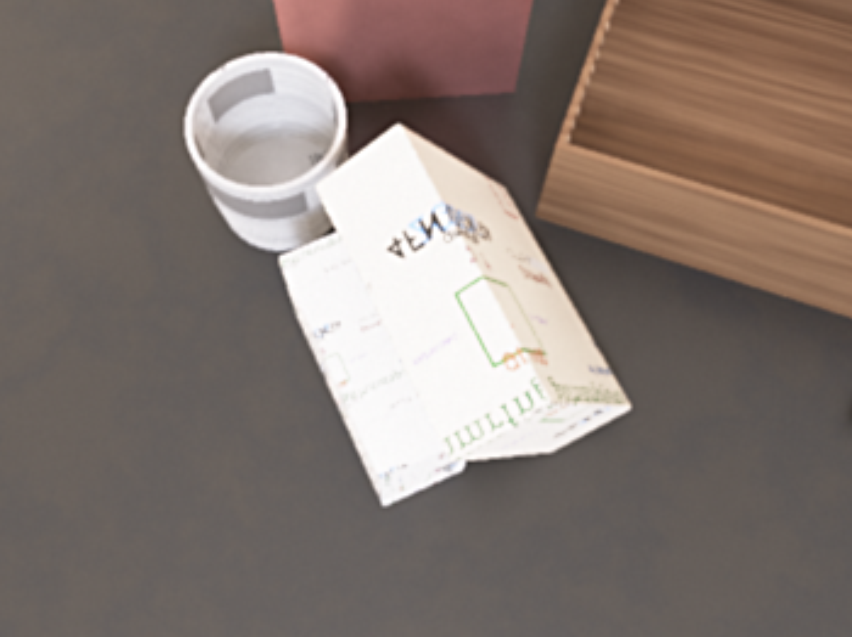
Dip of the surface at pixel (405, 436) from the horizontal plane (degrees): 0
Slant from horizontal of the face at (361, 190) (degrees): 30
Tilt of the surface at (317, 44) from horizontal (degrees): 90
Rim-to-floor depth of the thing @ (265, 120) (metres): 0.056
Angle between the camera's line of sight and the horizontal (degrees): 70
